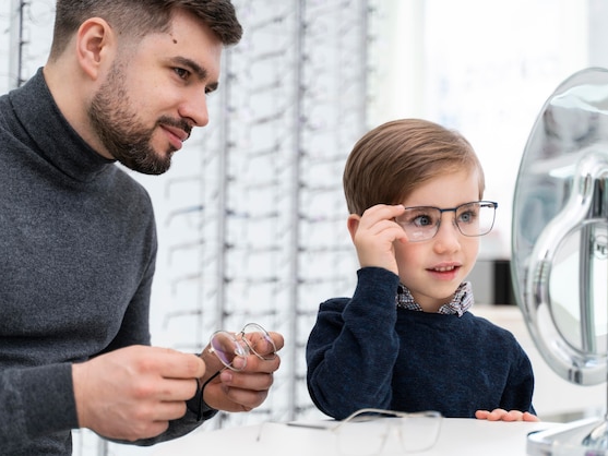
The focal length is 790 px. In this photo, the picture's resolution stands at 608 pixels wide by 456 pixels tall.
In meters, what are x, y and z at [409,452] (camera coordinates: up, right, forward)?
(-0.23, 0.11, 0.81)

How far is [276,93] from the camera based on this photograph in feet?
8.36

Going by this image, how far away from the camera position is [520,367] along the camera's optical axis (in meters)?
1.13

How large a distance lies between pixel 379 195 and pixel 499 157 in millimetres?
1974

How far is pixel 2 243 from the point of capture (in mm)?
1150

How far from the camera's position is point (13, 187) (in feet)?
3.90

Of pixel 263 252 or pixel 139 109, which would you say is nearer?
pixel 139 109

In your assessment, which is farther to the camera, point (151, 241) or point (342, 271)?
point (342, 271)

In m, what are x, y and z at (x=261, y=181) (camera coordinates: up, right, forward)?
(0.15, -0.13, 2.49)

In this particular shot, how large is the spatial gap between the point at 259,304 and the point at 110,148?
1.27m

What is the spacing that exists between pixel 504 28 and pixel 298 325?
1.37 metres

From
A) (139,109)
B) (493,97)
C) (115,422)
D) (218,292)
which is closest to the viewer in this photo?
(115,422)

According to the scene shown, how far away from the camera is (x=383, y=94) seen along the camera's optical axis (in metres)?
2.99

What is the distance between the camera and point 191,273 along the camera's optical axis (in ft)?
7.41

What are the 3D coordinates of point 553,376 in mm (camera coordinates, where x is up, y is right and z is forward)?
(-458, 768, 2441)

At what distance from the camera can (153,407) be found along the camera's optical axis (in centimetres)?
91

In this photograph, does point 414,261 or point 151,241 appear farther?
point 151,241

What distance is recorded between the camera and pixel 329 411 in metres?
1.04

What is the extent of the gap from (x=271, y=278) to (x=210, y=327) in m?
0.28

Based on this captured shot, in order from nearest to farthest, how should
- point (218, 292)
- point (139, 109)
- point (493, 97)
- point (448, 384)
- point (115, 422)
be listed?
1. point (115, 422)
2. point (448, 384)
3. point (139, 109)
4. point (218, 292)
5. point (493, 97)

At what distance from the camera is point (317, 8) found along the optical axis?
8.66ft

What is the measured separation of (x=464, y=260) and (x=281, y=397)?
5.27ft

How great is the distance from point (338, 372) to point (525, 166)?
36cm
